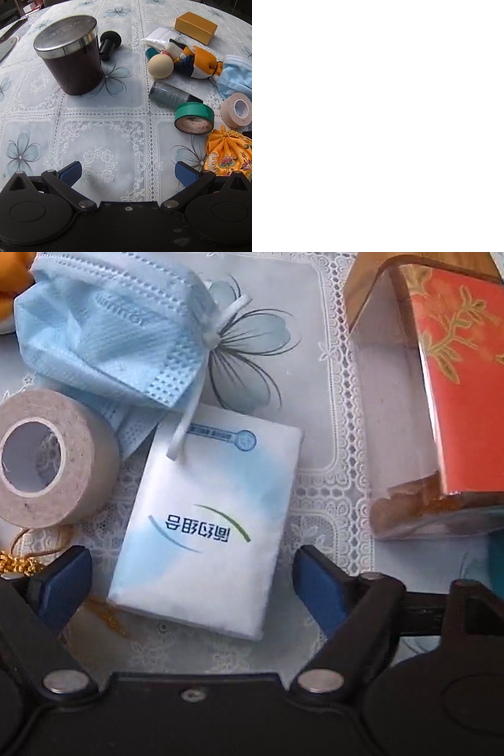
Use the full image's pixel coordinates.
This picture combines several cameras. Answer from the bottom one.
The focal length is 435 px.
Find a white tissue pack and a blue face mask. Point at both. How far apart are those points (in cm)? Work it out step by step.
White tissue pack: pixel (208, 522), depth ≈ 14.2 cm
Blue face mask: pixel (115, 319), depth ≈ 13.0 cm
Offset in the image plane ≈ 7.1 cm
Depth offset = 14.2 − 13.0 = 1.2 cm
Straight-line distance = √(offset in the image plane² + depth offset²) = √(7.1² + 1.2²) = 7.2 cm
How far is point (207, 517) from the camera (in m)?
0.143
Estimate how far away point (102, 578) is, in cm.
16.3
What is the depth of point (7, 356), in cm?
19.5
